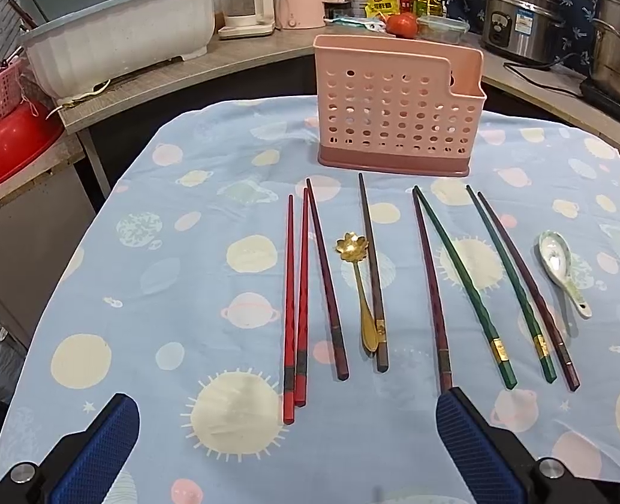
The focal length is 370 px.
[request] For this image, is the point at 193,166 less than 20 cm away from the camera?
A. Yes
B. No
[reply] B
[request] Depth difference? the point at 120,169 vs. the point at 467,282.
A. 18.3 cm
B. 34.4 cm
[reply] B
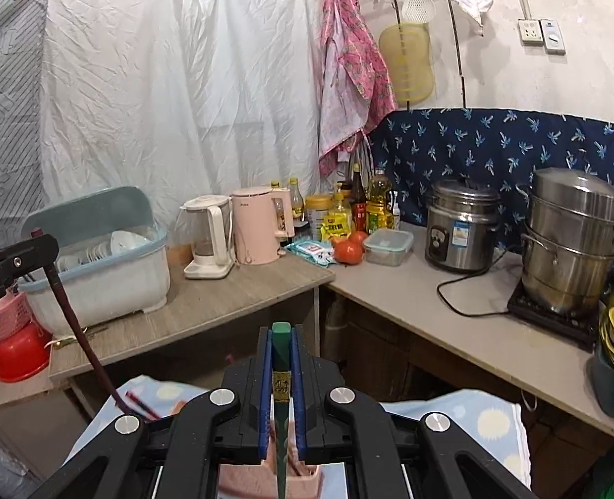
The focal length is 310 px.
[request] For this image, is the point at 312,41 less than 200 cm away from the camera?
A. No
B. Yes
[reply] B
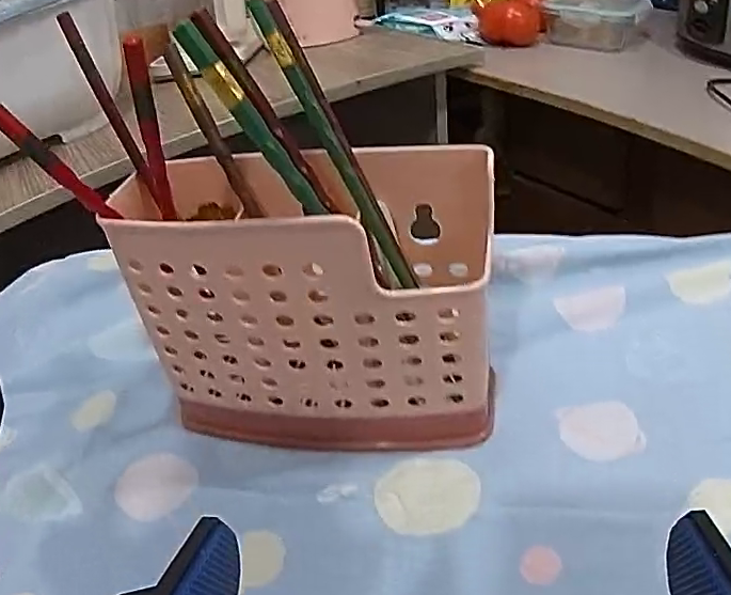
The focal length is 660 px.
[request] For this image, is the point at 63,577 less than 10 cm away from the camera?
A. No
B. Yes
[reply] A
